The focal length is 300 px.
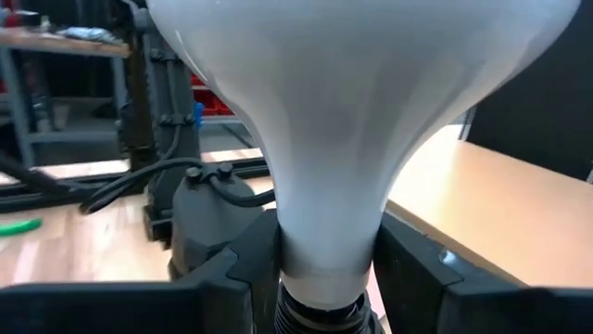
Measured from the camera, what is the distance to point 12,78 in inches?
70.35

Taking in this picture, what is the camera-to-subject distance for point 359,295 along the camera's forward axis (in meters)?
0.104

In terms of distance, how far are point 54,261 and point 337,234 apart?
1.553ft

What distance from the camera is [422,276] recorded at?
0.067 m

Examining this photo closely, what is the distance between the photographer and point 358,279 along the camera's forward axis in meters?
0.095

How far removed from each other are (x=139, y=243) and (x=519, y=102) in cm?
128.6

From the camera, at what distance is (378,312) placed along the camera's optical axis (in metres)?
0.383

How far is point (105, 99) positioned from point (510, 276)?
2.940 m

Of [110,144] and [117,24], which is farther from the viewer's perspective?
[110,144]

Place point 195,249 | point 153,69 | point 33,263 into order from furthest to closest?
point 33,263 → point 153,69 → point 195,249

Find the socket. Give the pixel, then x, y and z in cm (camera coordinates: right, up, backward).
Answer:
(320, 311), at (0.7, -4.7, -9.8)

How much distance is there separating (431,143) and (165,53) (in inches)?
43.56

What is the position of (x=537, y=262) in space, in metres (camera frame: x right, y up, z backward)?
(0.420, -0.165, -0.521)

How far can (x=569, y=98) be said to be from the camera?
0.968m

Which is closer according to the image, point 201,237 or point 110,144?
point 201,237

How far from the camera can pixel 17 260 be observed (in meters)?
0.391

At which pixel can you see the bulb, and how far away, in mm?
[352, 93], 58 mm

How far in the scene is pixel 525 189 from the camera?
840mm

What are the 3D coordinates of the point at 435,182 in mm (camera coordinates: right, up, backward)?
(372, -38, -806)
